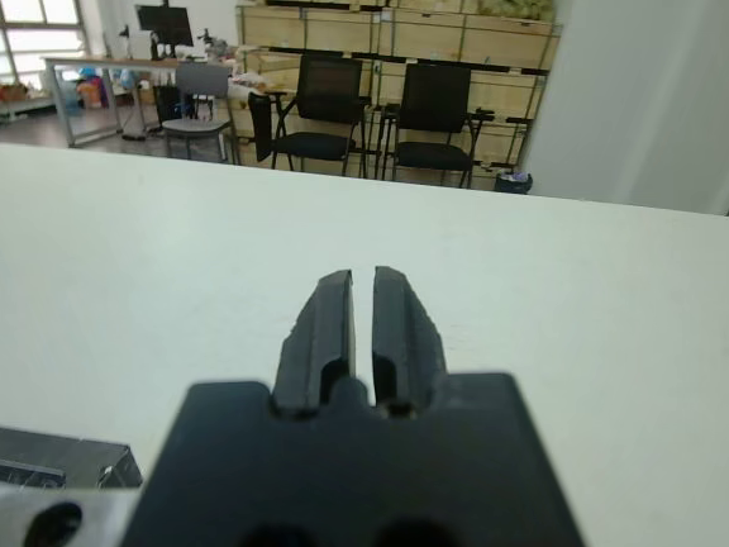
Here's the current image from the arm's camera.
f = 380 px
Is it the case that the spot at (675,198) lies farther from the camera than the spot at (491,8)? Return a boolean. false
From the camera, how far is the spot at (194,169)? Use feet. Roughly is fine. Answer in a sentence. The spot at (194,169) sits about 2 feet away.
Next, the distance between the spot at (491,8) and the spot at (194,169). Use feet. Roughly is fine. Tell me briefly. Approximately 8 feet.
